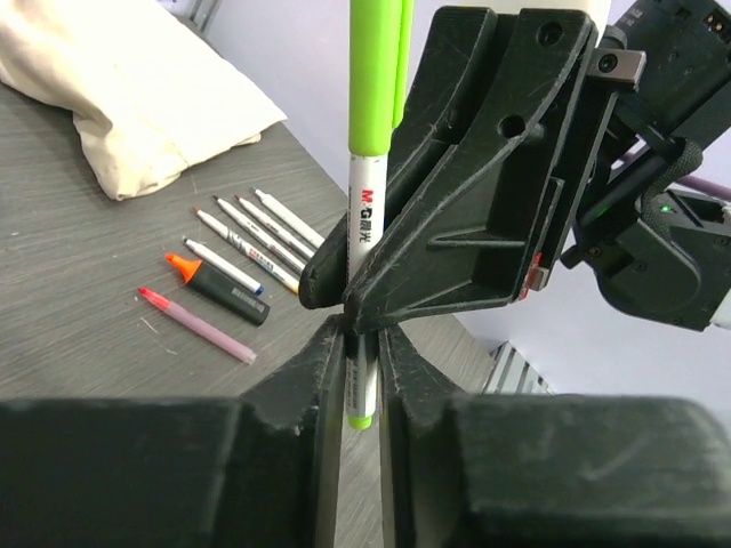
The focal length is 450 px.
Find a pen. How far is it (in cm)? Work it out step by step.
Location: (166, 305)
Endpoints: (140, 290), (253, 360)
Apparent span = √((253 − 140)² + (360 − 290)²) = 133 px
Physical span ≈ 10.4 cm
Depth = focal length × physical span ÷ apparent span = 450 × 10.4 ÷ 133 = 35.2 cm
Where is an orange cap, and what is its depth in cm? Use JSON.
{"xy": [189, 267], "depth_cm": 37.6}
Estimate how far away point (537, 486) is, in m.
0.031
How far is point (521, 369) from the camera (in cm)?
66.0
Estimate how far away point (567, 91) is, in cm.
14.5
